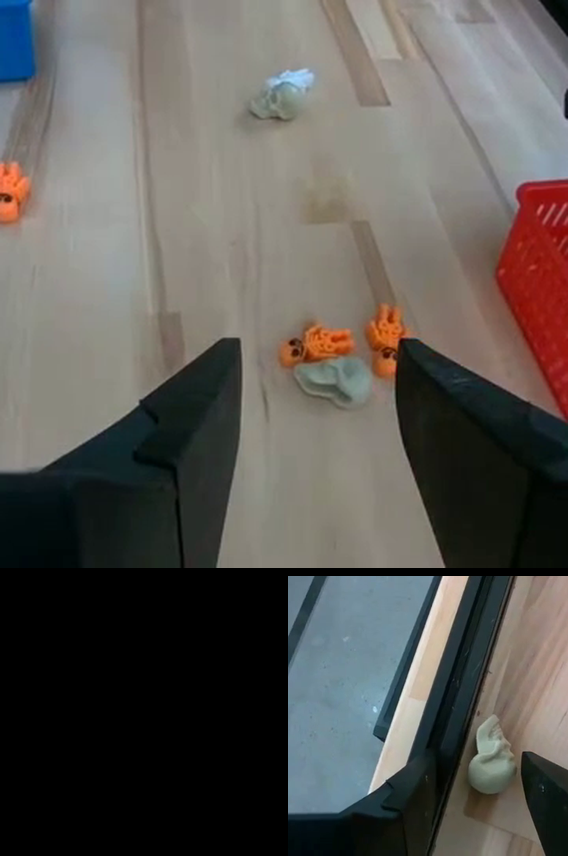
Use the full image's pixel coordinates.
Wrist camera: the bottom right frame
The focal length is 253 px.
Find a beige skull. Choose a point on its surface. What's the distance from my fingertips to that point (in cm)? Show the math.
Where the fingertips would meet: at (482, 762), depth ≈ 11.0 cm
Beige skull: at (491, 765), depth ≈ 10.4 cm
Forward = object depth − fingertip depth = 10.4 − 11.0 = -0.6 cm
Right of the fingertips ≈ 0.3 cm
Down from the fingertips ≈ 0.0 cm
Distance = √(forward² + right² + down²) = √((-0.6)² + 0.3² + 0.0²) = 0.7 cm
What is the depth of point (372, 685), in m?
1.037
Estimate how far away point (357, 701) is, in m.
1.039
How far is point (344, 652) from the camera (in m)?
1.087
